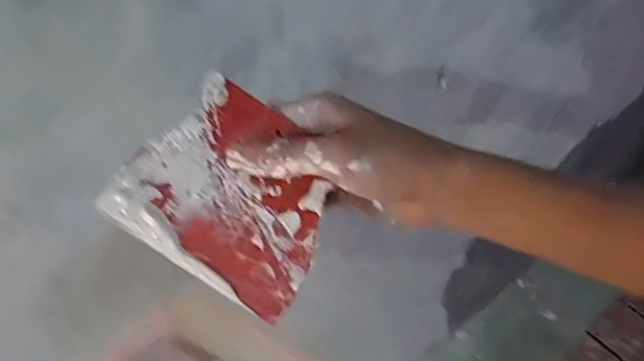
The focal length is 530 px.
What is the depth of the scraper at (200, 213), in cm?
31.6
